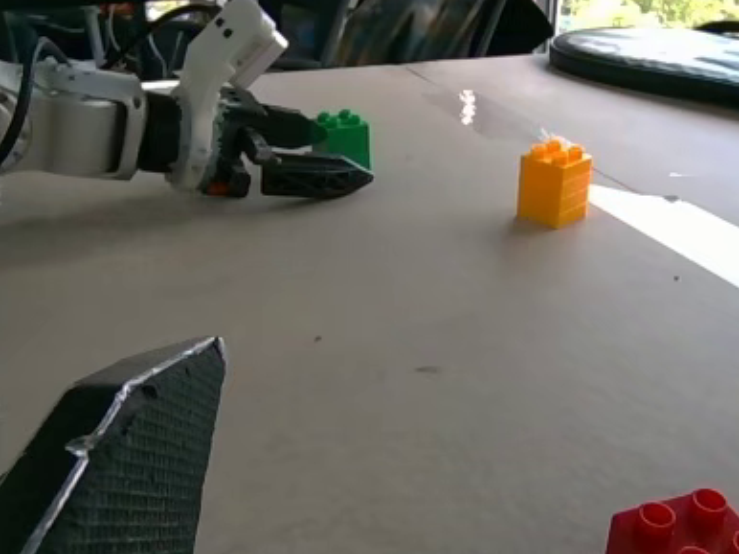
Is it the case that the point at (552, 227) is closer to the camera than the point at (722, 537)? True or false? false
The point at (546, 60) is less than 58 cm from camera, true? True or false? false
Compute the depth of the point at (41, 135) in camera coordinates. Roughly 41.8 cm from the viewpoint.
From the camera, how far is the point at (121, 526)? It's about 7.2 cm away.
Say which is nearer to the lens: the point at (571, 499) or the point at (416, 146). The point at (571, 499) sits closer.
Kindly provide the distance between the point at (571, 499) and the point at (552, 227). Looks like 22.3 cm.
